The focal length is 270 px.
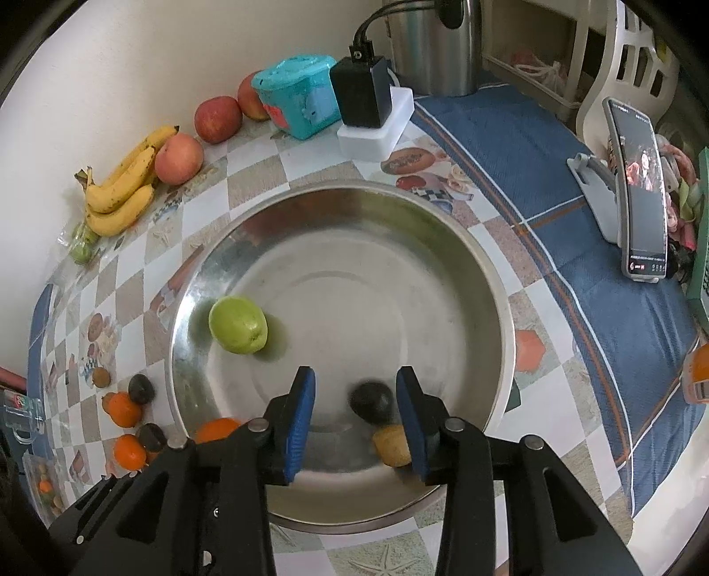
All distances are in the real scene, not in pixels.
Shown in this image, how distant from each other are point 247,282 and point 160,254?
0.482 ft

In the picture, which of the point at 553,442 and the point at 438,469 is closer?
the point at 438,469

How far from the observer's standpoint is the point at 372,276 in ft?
0.635

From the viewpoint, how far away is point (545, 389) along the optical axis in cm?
14.2

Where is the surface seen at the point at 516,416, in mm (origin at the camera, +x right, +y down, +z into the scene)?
(105, 72, 141)

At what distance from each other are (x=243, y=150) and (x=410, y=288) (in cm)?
27.7

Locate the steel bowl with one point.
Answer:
[496, 284]

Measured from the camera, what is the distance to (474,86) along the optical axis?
0.256 metres

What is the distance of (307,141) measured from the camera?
10.46 inches

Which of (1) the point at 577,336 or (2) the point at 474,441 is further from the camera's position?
(1) the point at 577,336

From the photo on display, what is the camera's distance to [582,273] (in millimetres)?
161

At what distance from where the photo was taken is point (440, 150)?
22.6cm

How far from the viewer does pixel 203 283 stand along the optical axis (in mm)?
193

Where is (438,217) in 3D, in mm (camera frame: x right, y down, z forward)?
(55, -56, 163)

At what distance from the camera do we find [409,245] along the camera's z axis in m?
0.186

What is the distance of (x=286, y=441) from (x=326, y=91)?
1.011 ft

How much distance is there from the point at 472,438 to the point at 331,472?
11.9cm

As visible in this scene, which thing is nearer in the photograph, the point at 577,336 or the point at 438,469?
the point at 438,469
